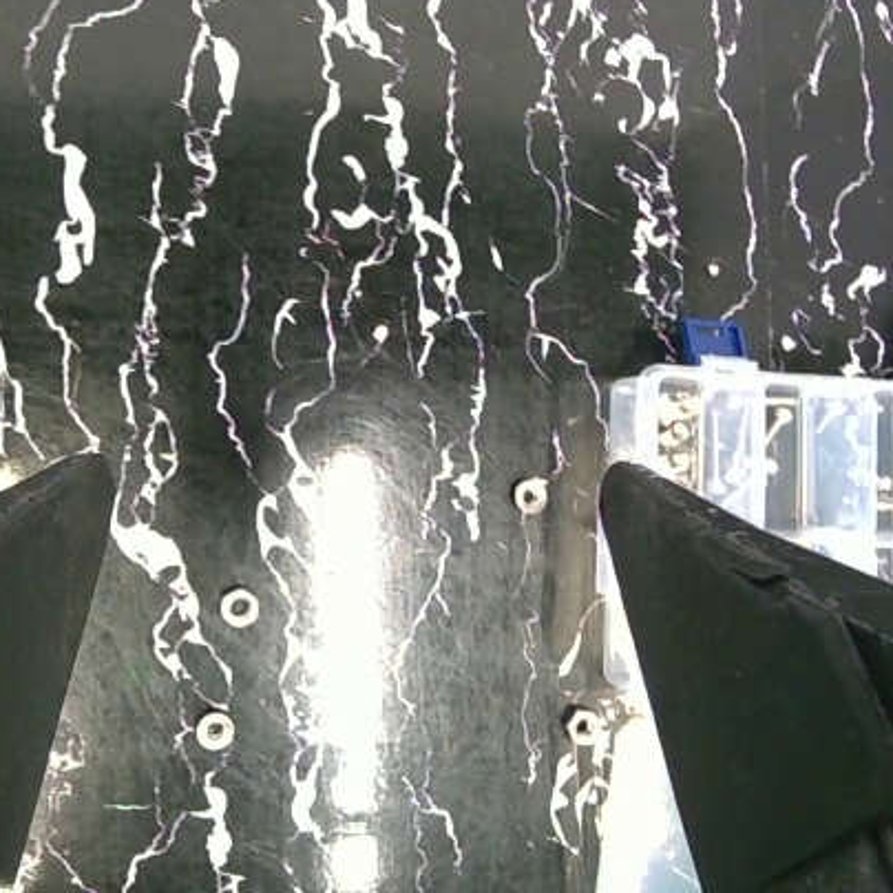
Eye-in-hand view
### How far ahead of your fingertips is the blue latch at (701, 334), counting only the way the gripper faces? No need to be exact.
6 in

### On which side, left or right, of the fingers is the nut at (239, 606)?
left

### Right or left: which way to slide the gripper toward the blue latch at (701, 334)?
right

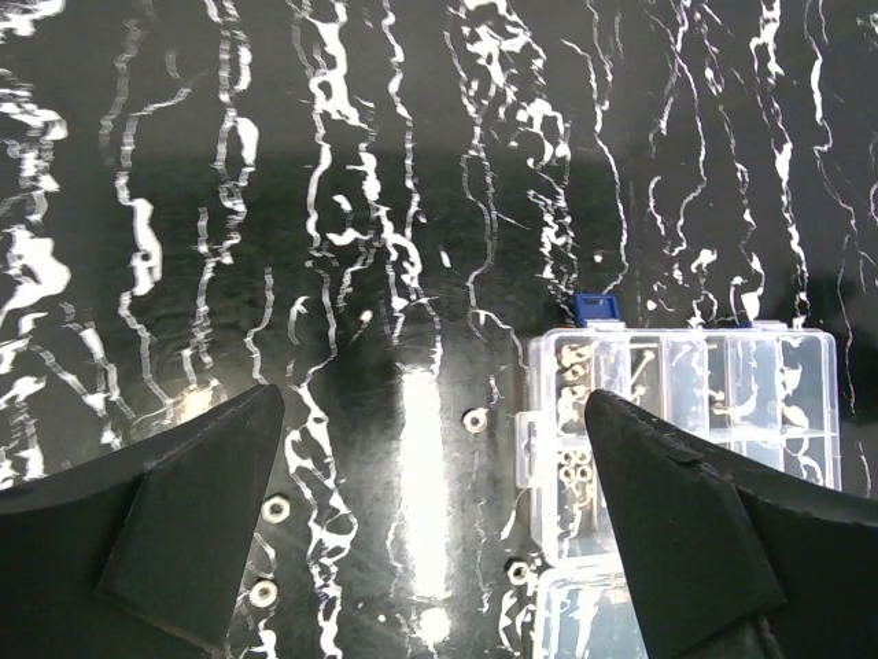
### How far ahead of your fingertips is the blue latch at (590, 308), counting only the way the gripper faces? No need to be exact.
6 in

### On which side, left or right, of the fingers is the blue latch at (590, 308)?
right

